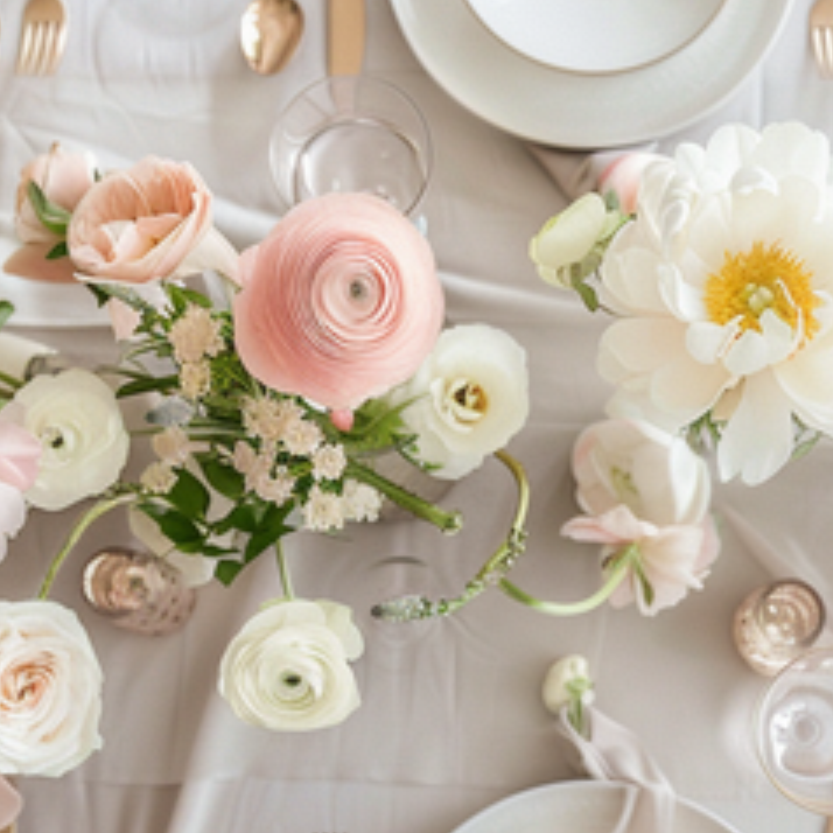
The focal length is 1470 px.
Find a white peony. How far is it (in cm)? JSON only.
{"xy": [761, 299], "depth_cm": 60.2}
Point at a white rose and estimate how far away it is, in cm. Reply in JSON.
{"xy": [26, 687], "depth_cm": 71.1}
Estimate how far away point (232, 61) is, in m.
0.988
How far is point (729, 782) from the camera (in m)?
0.967
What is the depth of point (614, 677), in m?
0.969
